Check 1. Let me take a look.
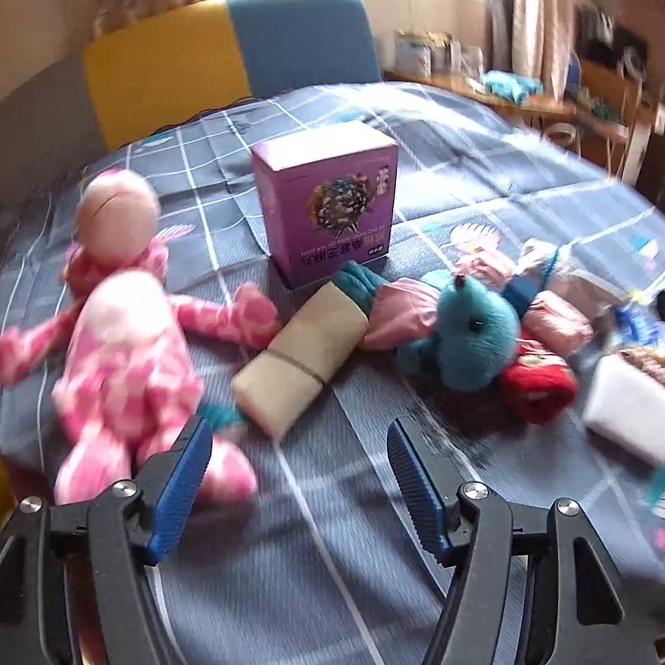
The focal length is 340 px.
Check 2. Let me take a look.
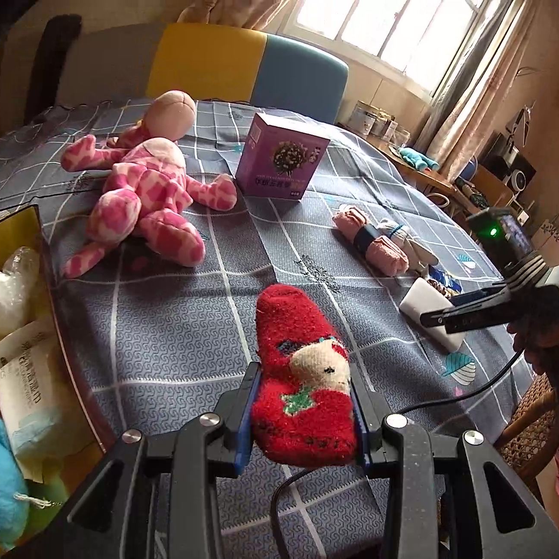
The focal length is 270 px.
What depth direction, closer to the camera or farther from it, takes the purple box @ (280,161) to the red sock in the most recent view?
closer
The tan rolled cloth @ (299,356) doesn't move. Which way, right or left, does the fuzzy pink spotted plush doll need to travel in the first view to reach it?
right
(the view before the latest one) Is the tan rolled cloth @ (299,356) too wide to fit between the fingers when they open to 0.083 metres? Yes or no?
no
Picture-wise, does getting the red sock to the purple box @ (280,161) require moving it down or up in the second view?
up
